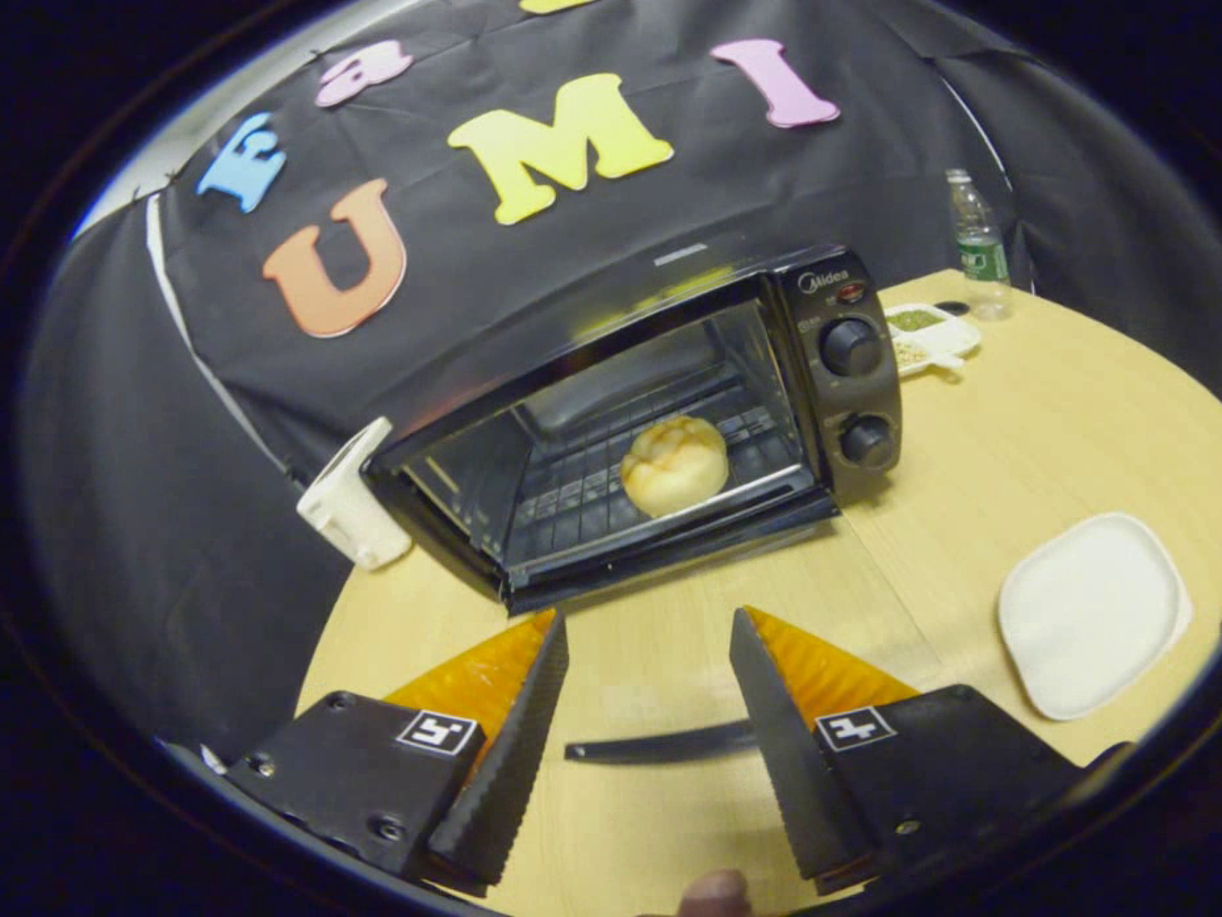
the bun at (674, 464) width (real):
9.3 cm
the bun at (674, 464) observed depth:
32.8 cm
